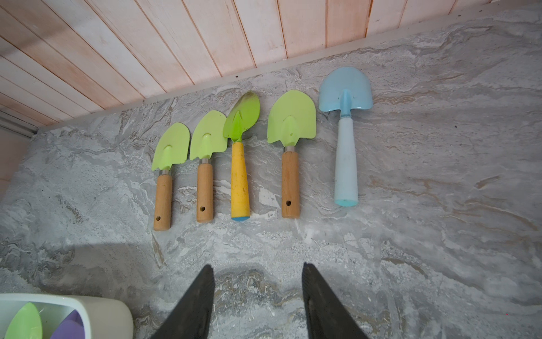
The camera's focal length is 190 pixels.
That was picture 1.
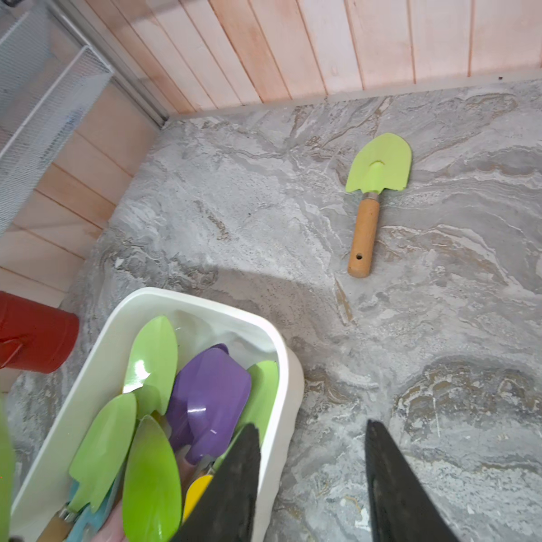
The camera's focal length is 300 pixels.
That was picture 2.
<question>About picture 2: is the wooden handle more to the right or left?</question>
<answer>right</answer>
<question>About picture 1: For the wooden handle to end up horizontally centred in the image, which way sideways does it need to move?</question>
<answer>right</answer>
